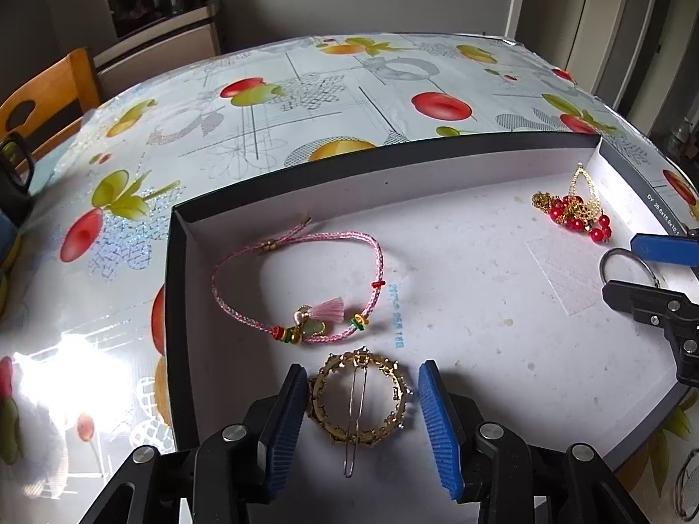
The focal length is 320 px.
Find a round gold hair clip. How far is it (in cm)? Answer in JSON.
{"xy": [362, 357], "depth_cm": 13.0}
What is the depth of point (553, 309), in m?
0.14
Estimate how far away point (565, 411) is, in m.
0.12
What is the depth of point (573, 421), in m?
0.11
